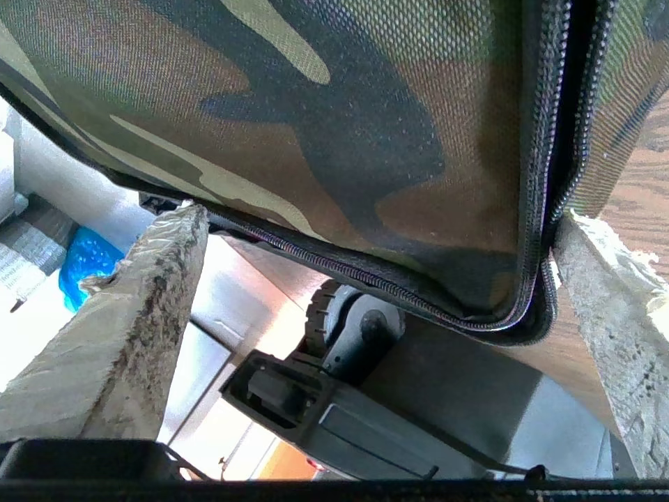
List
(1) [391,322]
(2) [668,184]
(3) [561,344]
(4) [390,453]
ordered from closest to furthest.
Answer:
(2) [668,184] → (4) [390,453] → (3) [561,344] → (1) [391,322]

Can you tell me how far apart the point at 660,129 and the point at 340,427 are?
1.216 feet

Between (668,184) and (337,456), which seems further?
(337,456)

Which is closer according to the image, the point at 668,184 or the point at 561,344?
the point at 668,184

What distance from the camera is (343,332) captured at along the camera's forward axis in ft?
1.922

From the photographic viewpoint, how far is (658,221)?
308 mm

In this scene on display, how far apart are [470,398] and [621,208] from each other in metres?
0.264

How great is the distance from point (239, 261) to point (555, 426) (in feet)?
2.211

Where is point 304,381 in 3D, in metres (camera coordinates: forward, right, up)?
(0.540, -0.037, -0.157)

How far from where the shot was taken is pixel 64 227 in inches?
60.77

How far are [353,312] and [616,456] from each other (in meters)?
0.365

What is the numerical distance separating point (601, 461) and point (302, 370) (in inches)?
14.46

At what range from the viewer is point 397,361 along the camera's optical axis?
546mm

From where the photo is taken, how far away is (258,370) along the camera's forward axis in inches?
23.95

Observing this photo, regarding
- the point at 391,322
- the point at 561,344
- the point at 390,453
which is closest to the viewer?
the point at 390,453

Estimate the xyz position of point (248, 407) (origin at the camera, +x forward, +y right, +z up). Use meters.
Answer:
(0.552, -0.107, -0.193)

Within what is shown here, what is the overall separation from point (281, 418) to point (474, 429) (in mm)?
216

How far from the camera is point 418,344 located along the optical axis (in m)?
0.556

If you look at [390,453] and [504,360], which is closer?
[390,453]

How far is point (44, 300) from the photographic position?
1.533 metres

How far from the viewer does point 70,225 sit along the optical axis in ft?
5.127

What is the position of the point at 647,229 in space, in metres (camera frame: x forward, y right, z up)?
(0.319, 0.226, 0.016)

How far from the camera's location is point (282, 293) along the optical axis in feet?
3.240
